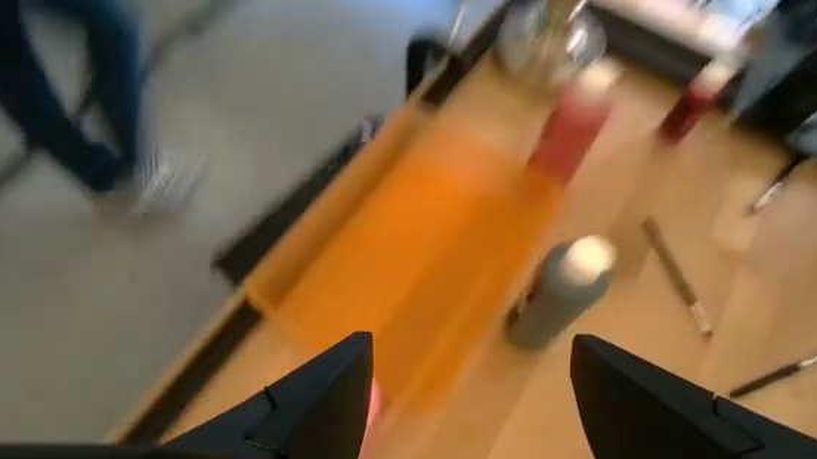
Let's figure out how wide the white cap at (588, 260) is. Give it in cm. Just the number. 3.6
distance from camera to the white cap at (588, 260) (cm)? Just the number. 31.6
